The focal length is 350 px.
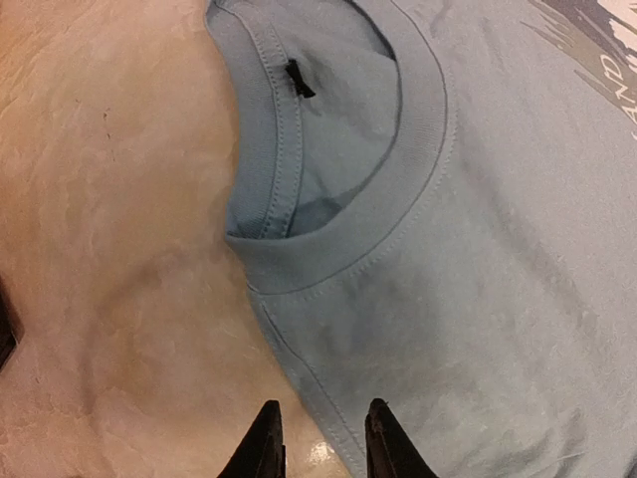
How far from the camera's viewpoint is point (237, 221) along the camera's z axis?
0.14m

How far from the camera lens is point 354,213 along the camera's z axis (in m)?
0.14

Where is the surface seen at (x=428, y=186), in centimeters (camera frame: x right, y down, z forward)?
(4.4, -2.1, 13.7)

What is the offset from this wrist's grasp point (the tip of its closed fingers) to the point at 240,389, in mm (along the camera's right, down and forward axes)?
(-35, 13, 43)

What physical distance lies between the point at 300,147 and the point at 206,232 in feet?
0.17

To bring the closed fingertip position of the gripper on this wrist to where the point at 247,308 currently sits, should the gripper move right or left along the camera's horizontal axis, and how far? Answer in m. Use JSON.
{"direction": "left", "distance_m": 0.031}

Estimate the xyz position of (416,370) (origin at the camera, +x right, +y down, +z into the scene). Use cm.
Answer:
(3.9, 5.3, 13.1)

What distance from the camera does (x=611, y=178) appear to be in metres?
0.13

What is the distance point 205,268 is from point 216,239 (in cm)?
1.3

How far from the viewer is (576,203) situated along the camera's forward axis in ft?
0.43

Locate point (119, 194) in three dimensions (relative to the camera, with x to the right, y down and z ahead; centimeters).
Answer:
(-9.5, -2.1, 14.9)

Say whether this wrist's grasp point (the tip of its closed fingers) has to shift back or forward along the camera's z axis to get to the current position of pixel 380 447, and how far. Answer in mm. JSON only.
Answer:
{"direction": "back", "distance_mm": 25}

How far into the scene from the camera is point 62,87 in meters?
0.16

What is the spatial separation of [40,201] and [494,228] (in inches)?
9.03

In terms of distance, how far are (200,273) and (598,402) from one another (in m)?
0.20

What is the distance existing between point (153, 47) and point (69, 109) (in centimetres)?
6.1

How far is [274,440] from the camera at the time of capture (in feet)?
0.25

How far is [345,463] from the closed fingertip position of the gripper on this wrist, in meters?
0.06

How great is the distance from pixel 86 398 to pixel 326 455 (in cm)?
12.5

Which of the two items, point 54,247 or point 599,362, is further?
point 54,247

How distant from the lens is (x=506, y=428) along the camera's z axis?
0.13 m

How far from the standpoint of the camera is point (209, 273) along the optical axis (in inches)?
5.61

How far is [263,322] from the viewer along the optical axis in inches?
5.49

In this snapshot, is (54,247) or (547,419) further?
(54,247)
